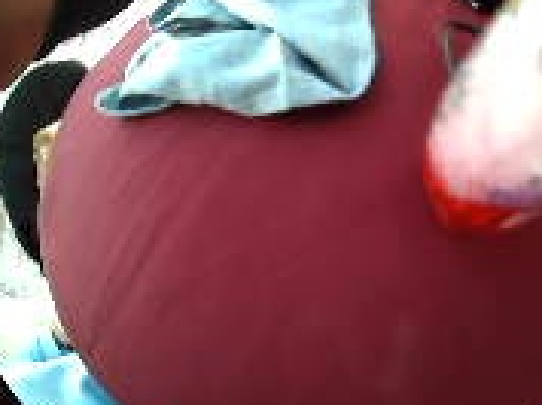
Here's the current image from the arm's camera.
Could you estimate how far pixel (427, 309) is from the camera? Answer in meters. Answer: The camera is 0.104 meters from pixel (427, 309).
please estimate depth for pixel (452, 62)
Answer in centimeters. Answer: It's about 13.8 centimeters away.
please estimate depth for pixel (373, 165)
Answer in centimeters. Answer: About 13.9 centimeters from the camera.
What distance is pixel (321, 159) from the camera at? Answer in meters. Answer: It's about 0.154 meters away.
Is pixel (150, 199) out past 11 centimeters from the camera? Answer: yep
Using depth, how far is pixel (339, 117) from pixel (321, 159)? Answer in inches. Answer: I'd say 1.4 inches.
